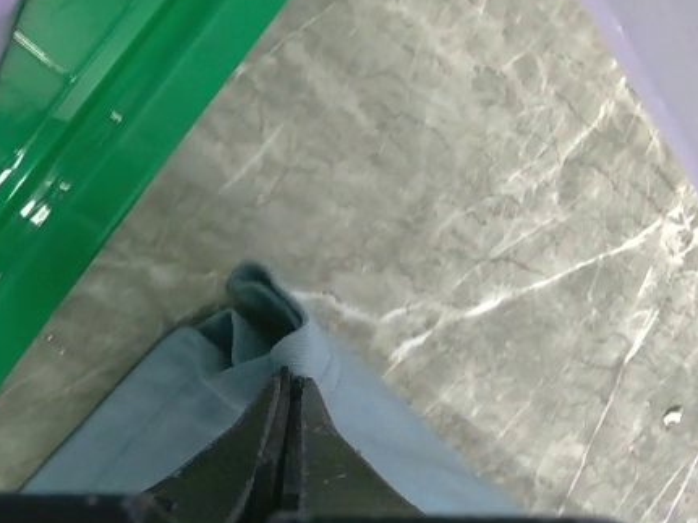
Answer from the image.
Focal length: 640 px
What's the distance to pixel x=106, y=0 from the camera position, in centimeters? about 17.3 centimetres
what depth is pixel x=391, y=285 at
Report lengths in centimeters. about 24.0 centimetres
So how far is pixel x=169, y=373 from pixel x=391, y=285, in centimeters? about 8.8 centimetres
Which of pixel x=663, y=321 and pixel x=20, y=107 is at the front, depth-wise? pixel x=20, y=107
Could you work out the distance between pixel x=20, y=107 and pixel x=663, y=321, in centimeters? about 30.6 centimetres
